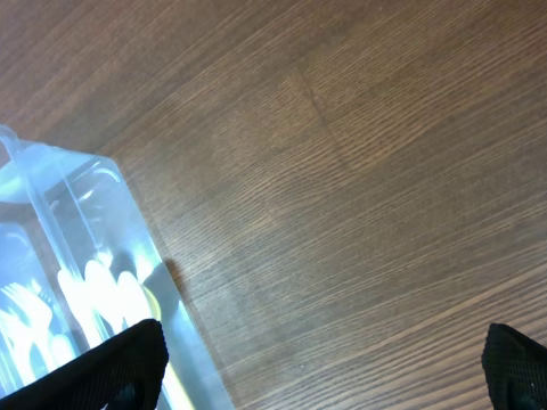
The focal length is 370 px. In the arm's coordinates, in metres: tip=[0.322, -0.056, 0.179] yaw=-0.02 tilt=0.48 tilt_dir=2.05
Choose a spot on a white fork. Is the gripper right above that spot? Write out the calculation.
White fork: at (39, 313)
Where the gripper would land: (385, 246)
Error right in the picture ≈ -0.345 m
Error up in the picture ≈ -0.083 m
Picture right, in the arm's axes = (cos(yaw), sin(yaw)) = (cos(-0.02), sin(-0.02)) = (1.000, -0.020)
Picture up, in the arm's axes = (-sin(yaw), cos(yaw)) = (0.020, 1.000)
Move = error right × picture right + error up × picture up = -0.345 × (1.000, -0.020) + (-0.083) × (0.020, 1.000) = (-0.347, -0.076) m
New position = tip + move = (0.322, -0.056) + (-0.347, -0.076) = (-0.025, -0.132) m
Distance to move = √((-0.347)² + (-0.076)²) = 0.355 m
Lined up (within 0.02 m)? 0.355 ≥ 0.02, so no
